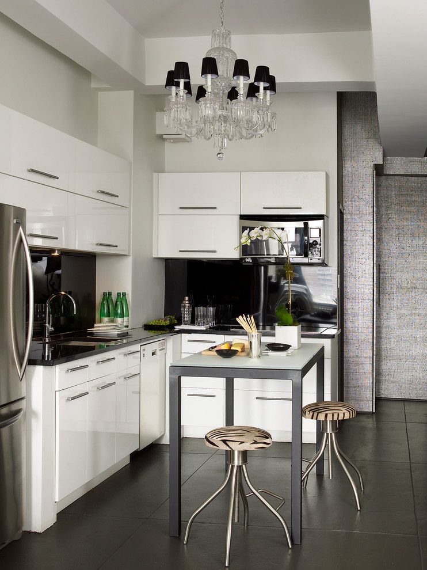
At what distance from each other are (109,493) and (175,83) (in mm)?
2574

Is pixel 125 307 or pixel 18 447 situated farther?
pixel 125 307

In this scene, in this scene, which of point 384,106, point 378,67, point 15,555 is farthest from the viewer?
point 384,106

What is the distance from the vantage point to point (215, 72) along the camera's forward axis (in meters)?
3.66

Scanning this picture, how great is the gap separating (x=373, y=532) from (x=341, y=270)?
3.39 meters

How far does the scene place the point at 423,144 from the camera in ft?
20.4

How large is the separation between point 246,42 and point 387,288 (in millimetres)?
3555

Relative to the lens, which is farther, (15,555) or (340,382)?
(340,382)

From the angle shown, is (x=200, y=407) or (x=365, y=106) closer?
(x=200, y=407)

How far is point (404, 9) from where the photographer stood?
10.1ft

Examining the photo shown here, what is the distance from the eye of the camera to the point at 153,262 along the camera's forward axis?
19.5 feet

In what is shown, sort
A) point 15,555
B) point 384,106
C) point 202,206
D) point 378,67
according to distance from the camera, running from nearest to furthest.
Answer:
point 15,555
point 378,67
point 384,106
point 202,206

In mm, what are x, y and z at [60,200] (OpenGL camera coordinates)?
(-988, 543, -4129)

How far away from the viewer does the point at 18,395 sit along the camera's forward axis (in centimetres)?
323

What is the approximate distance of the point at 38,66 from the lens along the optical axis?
4484 mm

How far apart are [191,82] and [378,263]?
3.40 meters

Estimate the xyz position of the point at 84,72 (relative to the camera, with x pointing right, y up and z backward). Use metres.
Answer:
(-1.05, 1.72, -5.19)

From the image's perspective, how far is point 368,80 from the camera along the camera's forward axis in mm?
4855

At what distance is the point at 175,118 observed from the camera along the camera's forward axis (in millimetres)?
3785

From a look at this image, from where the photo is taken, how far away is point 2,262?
3148 mm

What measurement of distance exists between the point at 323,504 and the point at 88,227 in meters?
2.43

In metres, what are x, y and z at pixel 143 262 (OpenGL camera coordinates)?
(-0.62, 0.20, -5.67)

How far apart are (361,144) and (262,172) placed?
4.94 feet
